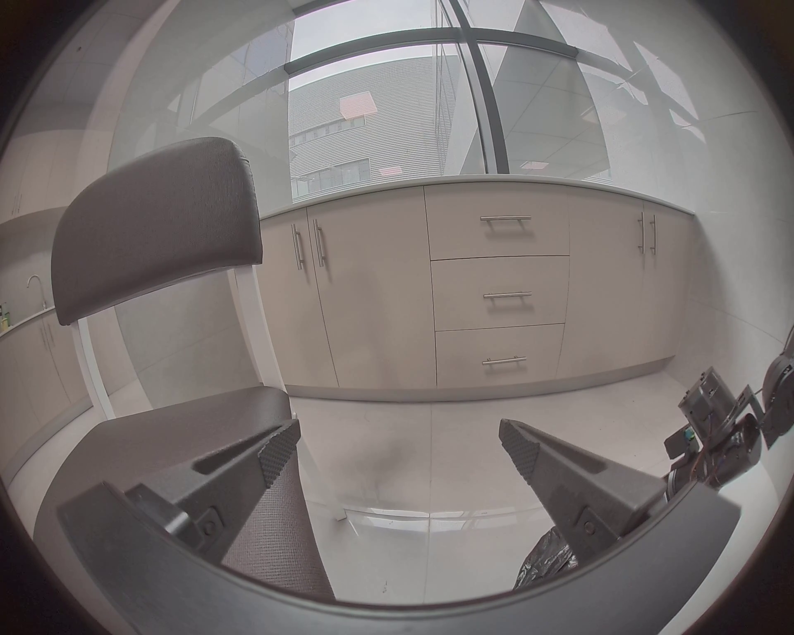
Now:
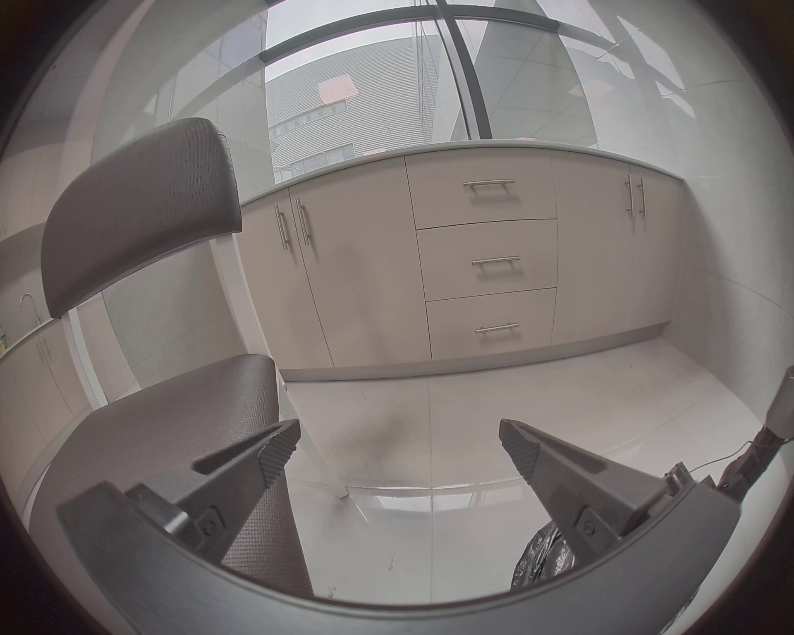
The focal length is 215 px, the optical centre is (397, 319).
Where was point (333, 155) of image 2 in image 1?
[351, 173]
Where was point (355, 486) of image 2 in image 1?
[353, 509]
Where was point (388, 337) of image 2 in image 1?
[395, 362]
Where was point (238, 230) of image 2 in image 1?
[259, 262]
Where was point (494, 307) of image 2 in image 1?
[502, 340]
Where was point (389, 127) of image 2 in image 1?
[407, 150]
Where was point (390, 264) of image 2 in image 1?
[403, 292]
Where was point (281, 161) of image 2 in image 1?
[299, 170]
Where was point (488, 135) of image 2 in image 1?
[505, 163]
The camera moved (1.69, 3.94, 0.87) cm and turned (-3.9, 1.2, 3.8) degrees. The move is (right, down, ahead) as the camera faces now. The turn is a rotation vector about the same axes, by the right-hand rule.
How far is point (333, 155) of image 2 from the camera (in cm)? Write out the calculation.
Match in image 1: (351, 173)
Lens distortion: too large to triangulate
Depth ≈ 108.9 cm
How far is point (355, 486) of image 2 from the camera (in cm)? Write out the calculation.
Match in image 1: (353, 509)
Lens distortion: too large to triangulate
Depth ≈ 45.7 cm
